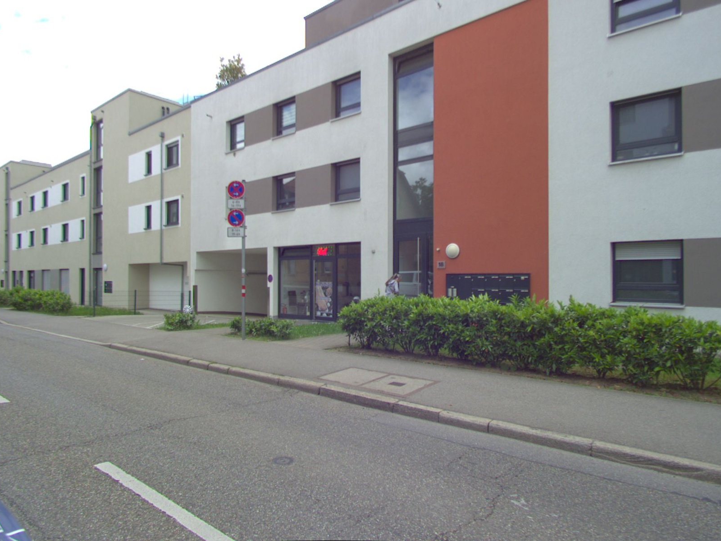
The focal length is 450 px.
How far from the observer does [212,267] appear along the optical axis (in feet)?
69.3

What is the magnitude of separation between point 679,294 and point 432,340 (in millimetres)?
5638

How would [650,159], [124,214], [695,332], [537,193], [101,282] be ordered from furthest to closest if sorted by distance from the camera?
[101,282]
[124,214]
[537,193]
[650,159]
[695,332]

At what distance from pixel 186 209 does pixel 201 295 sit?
4.10 meters

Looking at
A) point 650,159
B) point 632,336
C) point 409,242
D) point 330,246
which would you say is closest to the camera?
point 632,336

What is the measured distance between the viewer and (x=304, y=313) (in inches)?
697

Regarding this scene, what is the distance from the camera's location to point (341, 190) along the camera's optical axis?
15227mm

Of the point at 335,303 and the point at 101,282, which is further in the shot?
the point at 101,282

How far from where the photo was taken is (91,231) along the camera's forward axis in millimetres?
28159

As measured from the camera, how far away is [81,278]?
29.5 metres

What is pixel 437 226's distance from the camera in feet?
42.1

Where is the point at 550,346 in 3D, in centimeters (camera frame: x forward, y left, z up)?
(668, -275, -107)

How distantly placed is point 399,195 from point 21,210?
3875cm

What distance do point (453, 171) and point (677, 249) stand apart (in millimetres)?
5401

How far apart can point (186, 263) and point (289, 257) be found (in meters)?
9.23

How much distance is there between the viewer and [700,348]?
582 centimetres

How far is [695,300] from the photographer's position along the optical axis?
931 centimetres

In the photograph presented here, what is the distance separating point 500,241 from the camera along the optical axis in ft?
38.5

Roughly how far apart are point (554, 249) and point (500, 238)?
1.33m

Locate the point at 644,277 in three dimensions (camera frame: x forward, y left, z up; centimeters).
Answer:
(1009, -613, -15)

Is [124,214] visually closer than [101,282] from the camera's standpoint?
Yes

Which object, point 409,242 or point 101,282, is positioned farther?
point 101,282

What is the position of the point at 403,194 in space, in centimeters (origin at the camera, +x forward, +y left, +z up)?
(1455, -136, 237)
